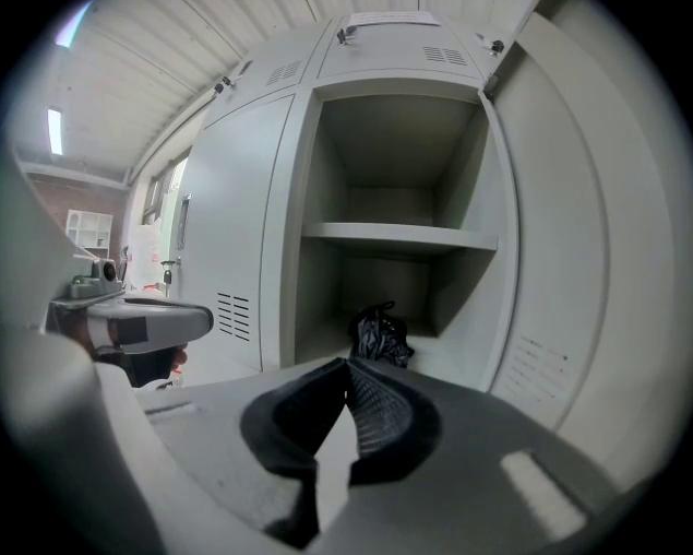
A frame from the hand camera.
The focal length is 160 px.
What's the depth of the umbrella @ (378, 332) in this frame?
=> The camera is 8.0 in from the umbrella @ (378, 332).
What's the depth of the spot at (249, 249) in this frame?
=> The camera is 7.5 in from the spot at (249, 249).
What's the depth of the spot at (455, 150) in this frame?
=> The camera is 10.7 in from the spot at (455, 150).
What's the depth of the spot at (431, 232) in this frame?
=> The camera is 7.7 in from the spot at (431, 232).
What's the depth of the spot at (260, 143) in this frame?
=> The camera is 7.2 in from the spot at (260, 143).
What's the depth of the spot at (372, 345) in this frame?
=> The camera is 7.6 in from the spot at (372, 345).
